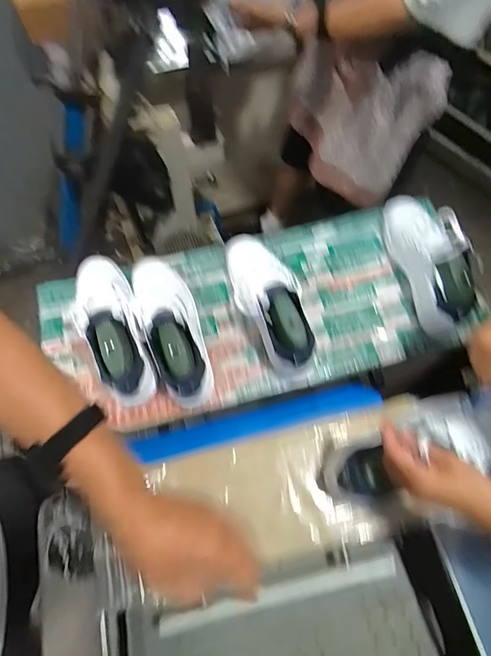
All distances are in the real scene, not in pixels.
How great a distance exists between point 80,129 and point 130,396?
0.585 meters

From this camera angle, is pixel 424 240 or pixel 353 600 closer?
pixel 353 600

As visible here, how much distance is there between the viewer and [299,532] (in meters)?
0.523

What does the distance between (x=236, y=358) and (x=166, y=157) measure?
572mm

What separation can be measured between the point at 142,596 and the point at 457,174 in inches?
72.22

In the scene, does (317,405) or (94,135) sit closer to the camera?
(317,405)

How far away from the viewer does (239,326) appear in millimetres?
721

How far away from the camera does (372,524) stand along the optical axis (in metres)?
0.521

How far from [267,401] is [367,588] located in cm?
30.7

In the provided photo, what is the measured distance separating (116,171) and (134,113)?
127 millimetres

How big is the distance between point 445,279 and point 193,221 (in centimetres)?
73.7

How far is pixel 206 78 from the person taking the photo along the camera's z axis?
104.3 centimetres

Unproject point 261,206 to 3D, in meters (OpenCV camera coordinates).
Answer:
(0.063, -0.492, 1.562)

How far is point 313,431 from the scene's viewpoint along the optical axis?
22.34 inches

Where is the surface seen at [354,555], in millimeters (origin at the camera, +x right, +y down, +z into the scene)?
(146, 306, 519)

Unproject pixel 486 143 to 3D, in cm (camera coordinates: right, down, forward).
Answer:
(92.7, -71.1, 148.0)

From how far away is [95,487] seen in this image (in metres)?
0.363

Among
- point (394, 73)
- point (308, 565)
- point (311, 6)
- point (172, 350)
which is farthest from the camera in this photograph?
point (394, 73)

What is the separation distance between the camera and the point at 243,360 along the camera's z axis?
27.53 inches

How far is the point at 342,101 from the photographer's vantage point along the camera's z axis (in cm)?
90.5

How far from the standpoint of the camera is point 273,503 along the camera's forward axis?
0.534 m

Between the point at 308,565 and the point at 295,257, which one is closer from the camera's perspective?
the point at 308,565

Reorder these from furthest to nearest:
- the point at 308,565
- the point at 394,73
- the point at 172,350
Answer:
the point at 394,73 → the point at 172,350 → the point at 308,565
